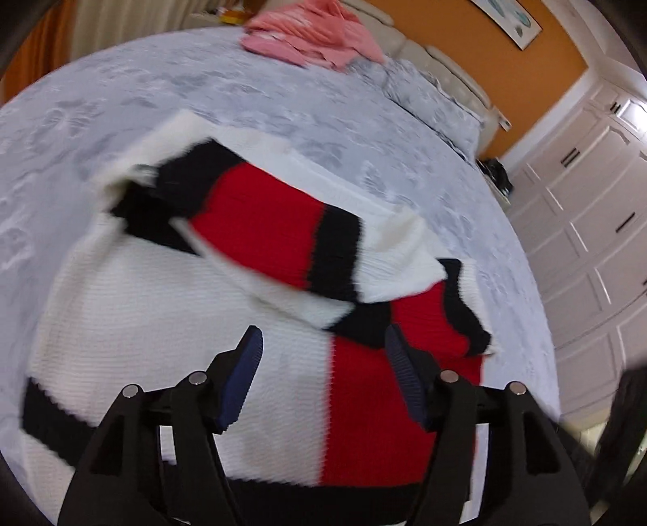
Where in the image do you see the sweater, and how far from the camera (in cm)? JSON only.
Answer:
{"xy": [170, 323], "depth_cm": 14.2}

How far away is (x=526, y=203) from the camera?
1490mm

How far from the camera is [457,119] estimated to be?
106.9 cm

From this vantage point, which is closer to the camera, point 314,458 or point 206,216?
point 314,458

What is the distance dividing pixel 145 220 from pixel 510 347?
0.57 meters

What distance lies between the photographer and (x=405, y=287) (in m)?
0.25

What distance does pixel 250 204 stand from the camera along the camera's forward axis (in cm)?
19.5

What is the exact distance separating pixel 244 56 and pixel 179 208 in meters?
0.66

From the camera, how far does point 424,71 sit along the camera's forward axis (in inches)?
41.44

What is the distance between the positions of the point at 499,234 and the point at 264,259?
837 mm

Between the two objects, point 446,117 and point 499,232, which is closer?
point 499,232

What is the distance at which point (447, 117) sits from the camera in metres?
1.05

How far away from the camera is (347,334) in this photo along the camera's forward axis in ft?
0.64

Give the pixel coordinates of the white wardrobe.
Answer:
(586,226)

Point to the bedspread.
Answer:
(121, 93)

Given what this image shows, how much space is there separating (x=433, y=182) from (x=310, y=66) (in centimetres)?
64.8

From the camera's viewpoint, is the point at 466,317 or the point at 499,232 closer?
the point at 466,317

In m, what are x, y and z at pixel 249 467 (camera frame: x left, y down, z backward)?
(0.046, 0.128, -0.112)

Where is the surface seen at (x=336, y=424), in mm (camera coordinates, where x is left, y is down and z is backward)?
(-10, 117, -154)

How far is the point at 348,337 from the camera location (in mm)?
196
